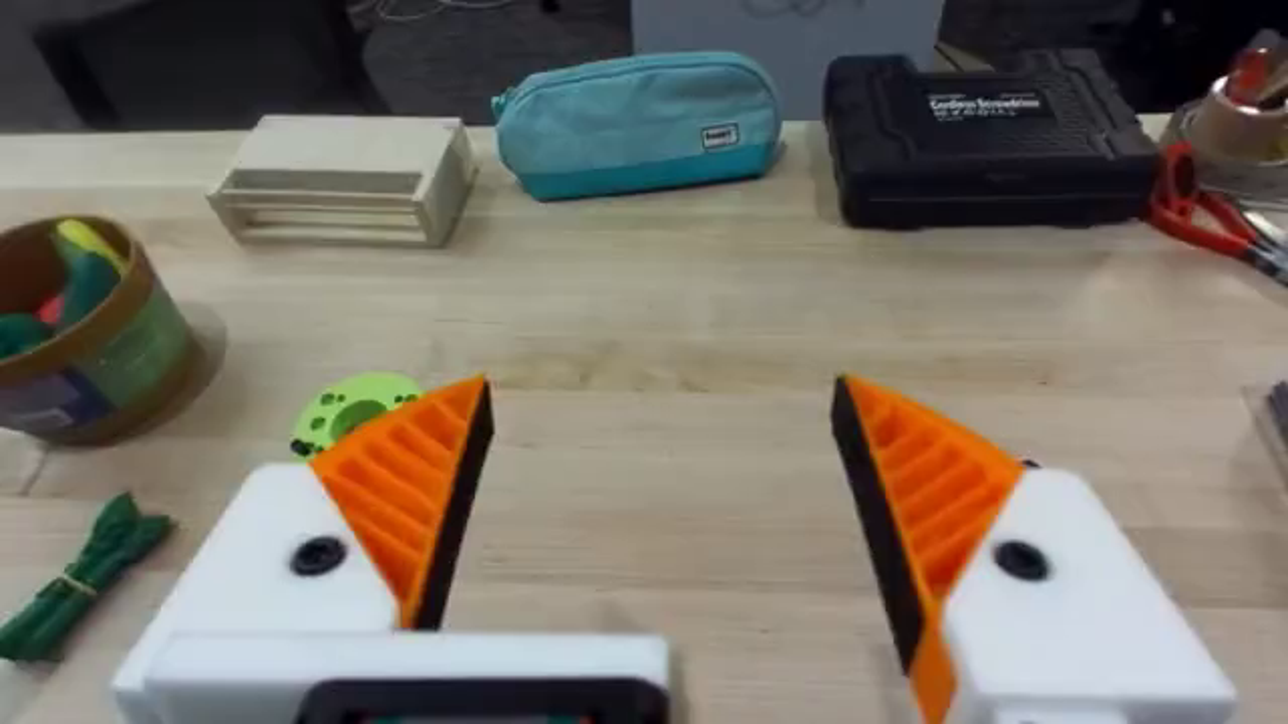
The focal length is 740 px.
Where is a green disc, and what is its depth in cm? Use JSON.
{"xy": [359, 399], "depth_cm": 48.7}
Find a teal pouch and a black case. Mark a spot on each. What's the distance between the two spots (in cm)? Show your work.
Teal pouch: pixel (647, 121), depth ≈ 60.1 cm
Black case: pixel (1013, 143), depth ≈ 55.0 cm
Difference in the image plane ≈ 27.6 cm
Depth difference = 60.1 - 55.0 = 5.1 cm
Total distance = √(difference in the image plane² + depth difference²) = √(27.6² + 5.1²) = 28.1 cm
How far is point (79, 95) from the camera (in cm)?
100.6
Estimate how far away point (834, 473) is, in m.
0.454
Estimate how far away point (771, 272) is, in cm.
56.5
